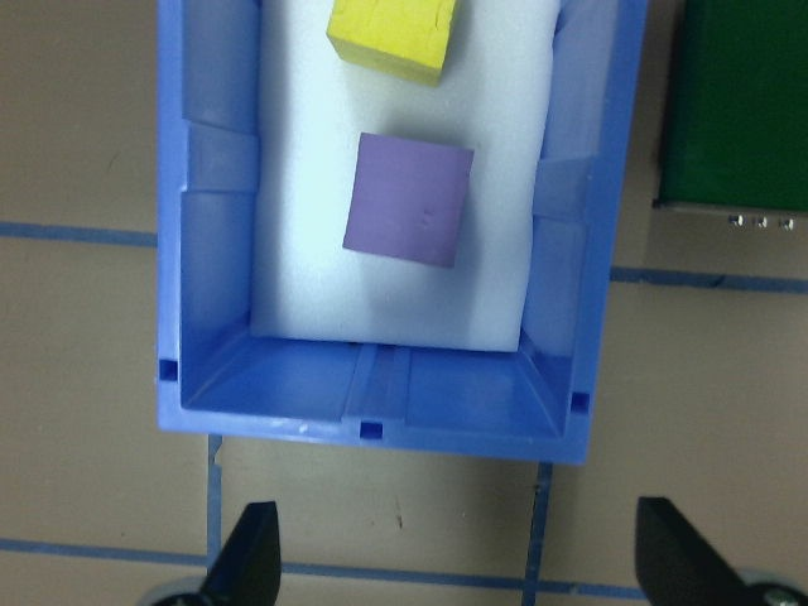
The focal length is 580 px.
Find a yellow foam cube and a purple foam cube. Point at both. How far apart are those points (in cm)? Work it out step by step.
Yellow foam cube: at (389, 35), depth ≈ 27.8 cm
Purple foam cube: at (410, 200), depth ≈ 29.2 cm
Offset in the image plane ≈ 7.7 cm
Depth offset = 29.2 - 27.8 = 1.4 cm
Straight-line distance = √(offset in the image plane² + depth offset²) = √(7.7² + 1.4²) = 7.8 cm
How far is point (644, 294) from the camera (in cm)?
39.0
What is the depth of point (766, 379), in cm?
39.9
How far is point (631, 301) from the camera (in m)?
0.391
